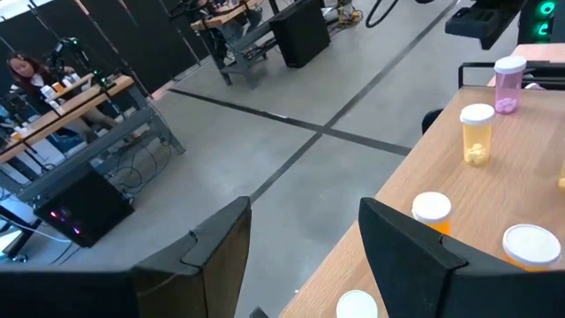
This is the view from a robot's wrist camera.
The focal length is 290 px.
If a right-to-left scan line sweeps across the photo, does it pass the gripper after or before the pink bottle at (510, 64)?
after

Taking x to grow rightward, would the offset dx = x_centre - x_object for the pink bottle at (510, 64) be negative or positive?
negative

